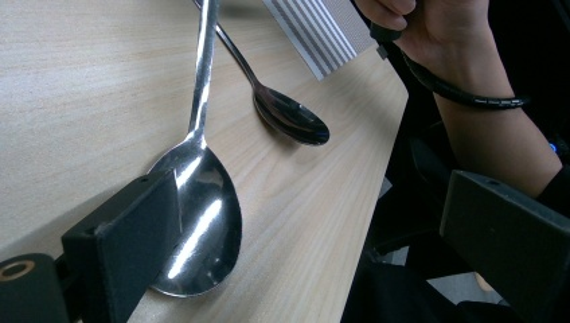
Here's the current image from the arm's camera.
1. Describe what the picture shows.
Two shiny metal spoons, one larger than the other, lie on a light wood-grain table between dark gripper jaws, with a striped item and a person's hand and arm near the upper right.
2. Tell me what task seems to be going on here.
The gripper seems to be getting ready to pick up a spoon from the table.
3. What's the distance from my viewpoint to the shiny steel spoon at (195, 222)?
Around 3.8 inches.
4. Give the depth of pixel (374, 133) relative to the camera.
Around 11.1 inches.
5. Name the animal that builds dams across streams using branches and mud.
The beaver
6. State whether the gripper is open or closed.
The gripper is open.
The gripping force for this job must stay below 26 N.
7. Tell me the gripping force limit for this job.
The gripping force must stay below 26 N.
